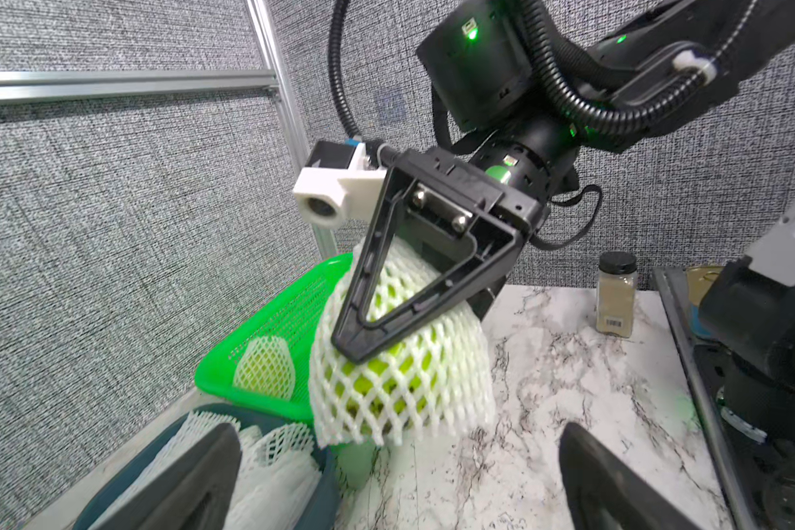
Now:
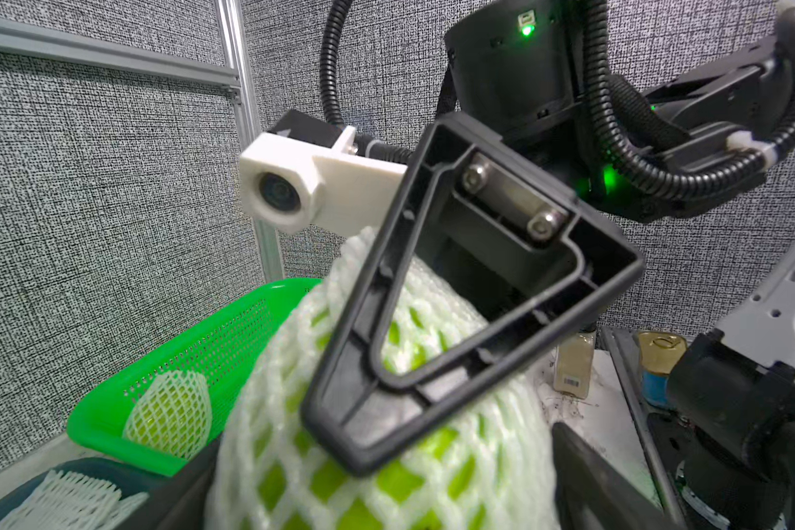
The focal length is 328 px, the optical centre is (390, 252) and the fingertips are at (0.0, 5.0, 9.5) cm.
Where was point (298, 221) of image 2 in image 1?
[337, 222]
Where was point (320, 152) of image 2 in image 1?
[341, 175]
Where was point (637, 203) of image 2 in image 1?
[608, 138]
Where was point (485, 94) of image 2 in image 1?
[458, 91]
